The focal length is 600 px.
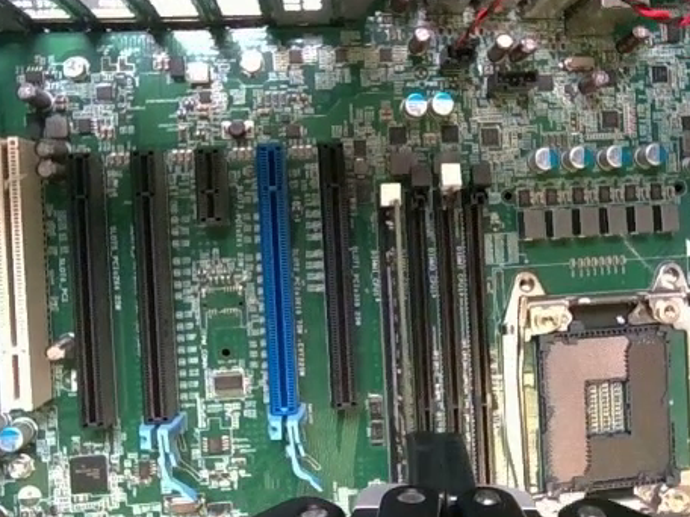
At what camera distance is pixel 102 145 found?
0.206 meters

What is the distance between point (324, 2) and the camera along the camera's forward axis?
0.187 meters

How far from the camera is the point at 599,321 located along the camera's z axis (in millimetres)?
214

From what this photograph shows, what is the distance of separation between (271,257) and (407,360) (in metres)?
0.060

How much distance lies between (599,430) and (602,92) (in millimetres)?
125

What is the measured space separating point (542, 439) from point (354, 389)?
0.072 meters

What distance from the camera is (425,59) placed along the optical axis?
0.209 meters

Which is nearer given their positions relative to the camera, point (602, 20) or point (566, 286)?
point (602, 20)

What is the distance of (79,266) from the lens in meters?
0.199

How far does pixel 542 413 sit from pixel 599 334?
0.035 meters

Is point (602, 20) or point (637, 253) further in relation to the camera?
point (637, 253)

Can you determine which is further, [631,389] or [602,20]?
[631,389]

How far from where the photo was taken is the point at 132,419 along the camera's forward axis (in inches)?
8.27

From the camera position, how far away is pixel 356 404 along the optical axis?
0.696 feet

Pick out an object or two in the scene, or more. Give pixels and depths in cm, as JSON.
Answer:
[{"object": "open socket", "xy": [606, 395], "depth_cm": 21.5}]

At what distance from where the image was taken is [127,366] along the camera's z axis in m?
0.209

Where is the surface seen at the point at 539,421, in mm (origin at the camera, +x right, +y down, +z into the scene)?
(71, 59, 214)

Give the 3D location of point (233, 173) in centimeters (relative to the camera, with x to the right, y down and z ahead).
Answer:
(-3.8, -3.0, 20.9)
